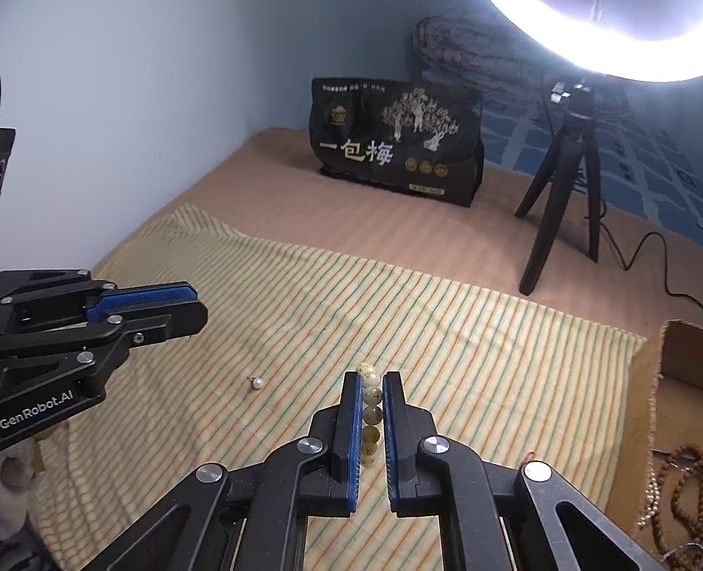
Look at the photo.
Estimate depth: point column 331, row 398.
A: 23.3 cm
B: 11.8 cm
A: 23.3 cm

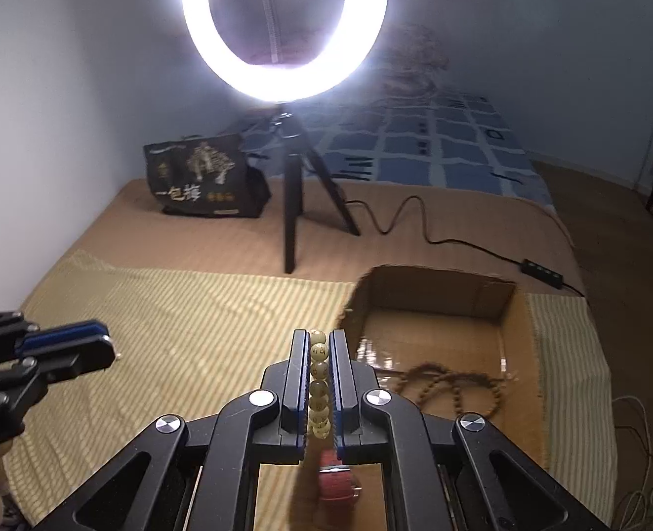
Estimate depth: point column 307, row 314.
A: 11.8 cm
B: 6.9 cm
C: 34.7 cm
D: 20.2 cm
C: 34.7 cm

